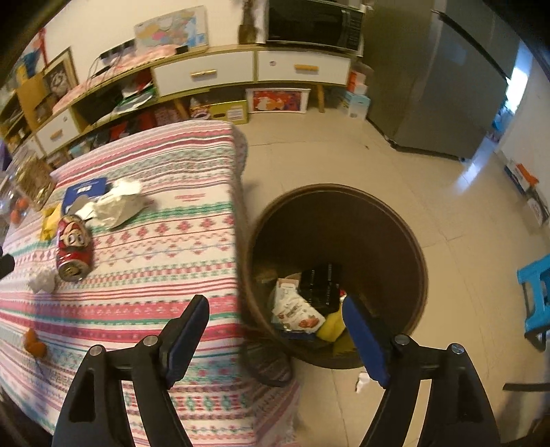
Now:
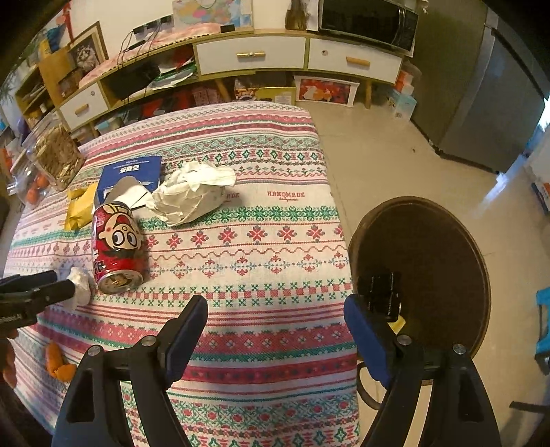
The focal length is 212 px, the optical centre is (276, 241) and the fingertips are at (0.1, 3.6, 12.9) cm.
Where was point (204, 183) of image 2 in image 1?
[123, 194]
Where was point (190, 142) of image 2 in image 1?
[130, 164]
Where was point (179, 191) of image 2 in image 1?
[108, 202]
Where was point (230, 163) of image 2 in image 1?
[153, 177]
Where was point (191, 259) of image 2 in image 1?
[119, 251]
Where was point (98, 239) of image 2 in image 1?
[59, 241]
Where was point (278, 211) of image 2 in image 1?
[180, 210]
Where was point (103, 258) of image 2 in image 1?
[61, 253]
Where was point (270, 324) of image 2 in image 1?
[163, 295]
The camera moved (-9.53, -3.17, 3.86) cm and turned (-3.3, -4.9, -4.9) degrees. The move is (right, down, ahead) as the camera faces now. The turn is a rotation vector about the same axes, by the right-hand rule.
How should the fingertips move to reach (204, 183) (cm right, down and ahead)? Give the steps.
Match in image 1: (123, 194)
Lens distortion: too large to triangulate
Depth by eye ≈ 16.3 cm
Right of the camera ≈ -5.9 cm
Down from the camera ≈ -4.8 cm
Offset = (right, down, depth) - fingertips = (-5.9, -4.8, 16.3) - (0.1, 3.6, 12.9) = (-6.0, -8.4, 3.4) cm
Is that point where the fingertips would close? no
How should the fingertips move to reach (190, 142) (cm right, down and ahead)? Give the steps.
Match in image 1: (130, 164)
Lens distortion: too large to triangulate
Depth by eye ≈ 26.2 cm
Right of the camera ≈ -12.2 cm
Down from the camera ≈ -14.1 cm
Offset = (right, down, depth) - fingertips = (-12.2, -14.1, 26.2) - (0.1, 3.6, 12.9) = (-12.3, -17.7, 13.3) cm
Is that point where the fingertips would close? no
